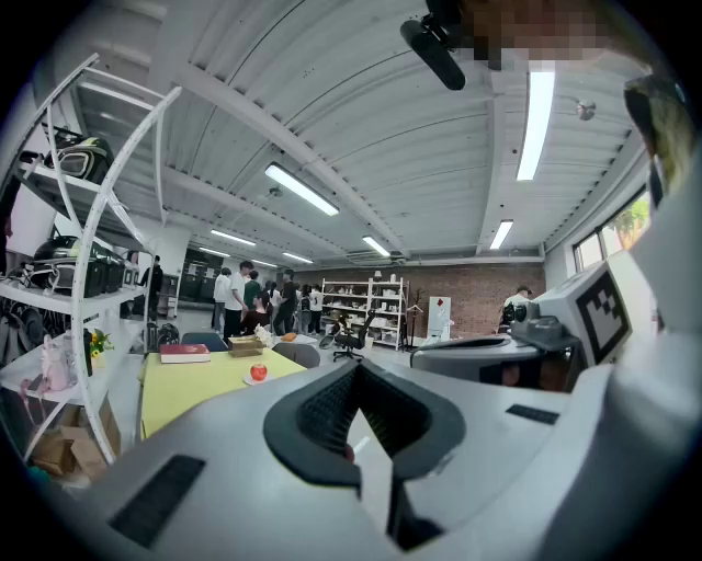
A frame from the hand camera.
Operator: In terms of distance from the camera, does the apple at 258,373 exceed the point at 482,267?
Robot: no
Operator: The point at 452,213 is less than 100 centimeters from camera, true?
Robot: no
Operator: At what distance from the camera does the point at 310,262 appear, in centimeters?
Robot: 582.8 centimeters
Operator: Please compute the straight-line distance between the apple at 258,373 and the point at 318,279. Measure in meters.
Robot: 5.735 meters
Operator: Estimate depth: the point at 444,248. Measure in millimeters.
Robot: 4116 millimeters
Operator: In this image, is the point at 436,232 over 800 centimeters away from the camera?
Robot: no
